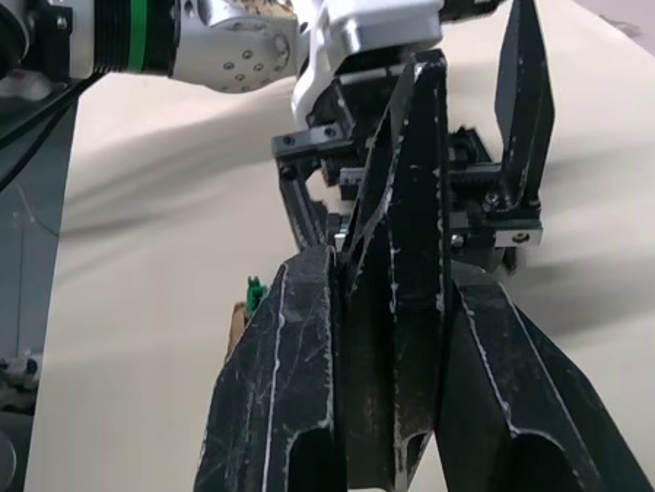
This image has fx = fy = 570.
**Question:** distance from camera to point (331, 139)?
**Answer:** Depth: 24.7 cm.

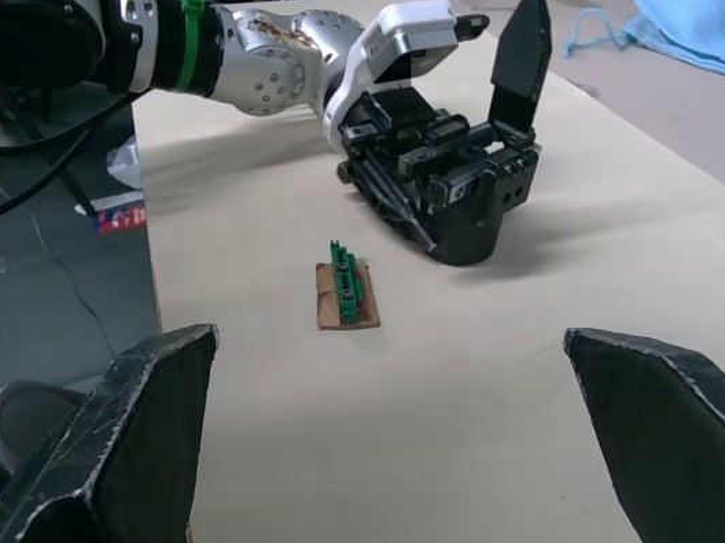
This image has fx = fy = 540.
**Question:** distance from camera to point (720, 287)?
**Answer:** Depth: 28.9 cm.

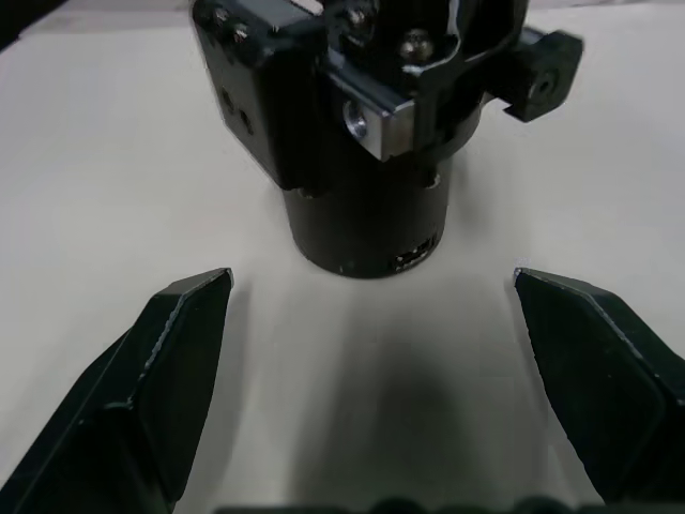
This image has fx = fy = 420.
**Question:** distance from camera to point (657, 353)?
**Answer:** Depth: 6.2 cm.

